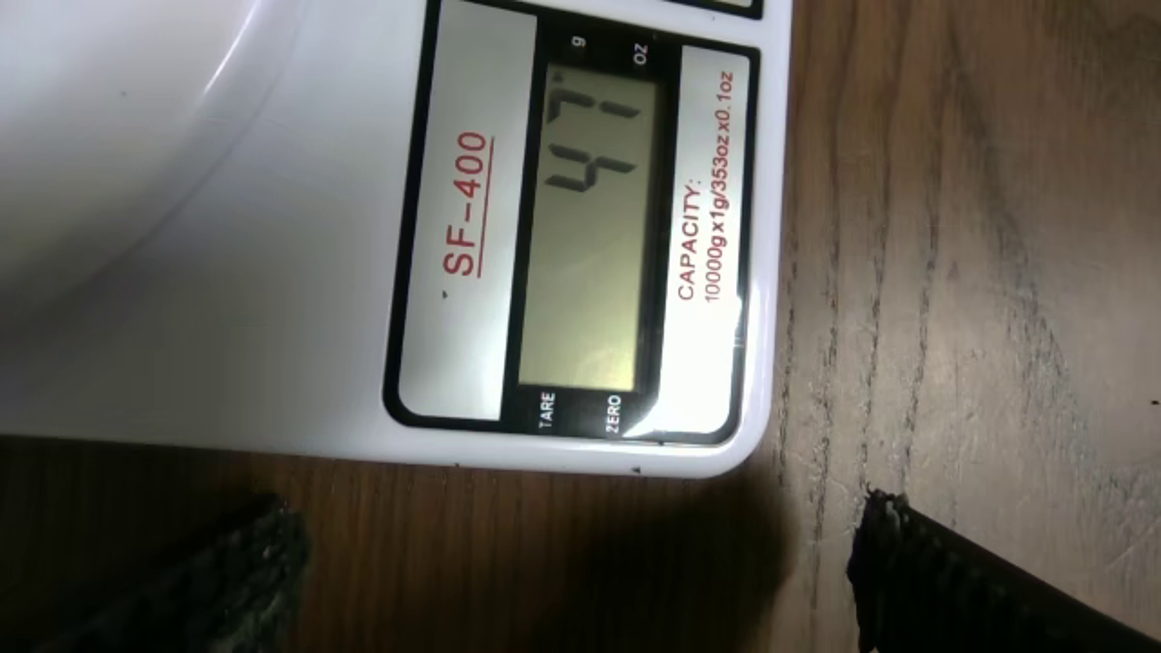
**Question:** What's the grasp width for the display at (594, 207)?
**Answer:** To grasp the display at (594, 207), the gripper must open about 1.9 cm.

**Question:** i need the depth for the display at (594, 207)
**Answer:** The camera's distance to the display at (594, 207) comes out to 9.6 cm.

**Question:** how far the display at (594, 207) from the white scale at (389, 227)
**Answer:** The Euclidean distance from the display at (594, 207) to the white scale at (389, 227) measures 3.2 cm.

**Question:** How long is the display at (594, 207) in reality?
**Answer:** The estimated length of the display at (594, 207) is 5.2 cm.

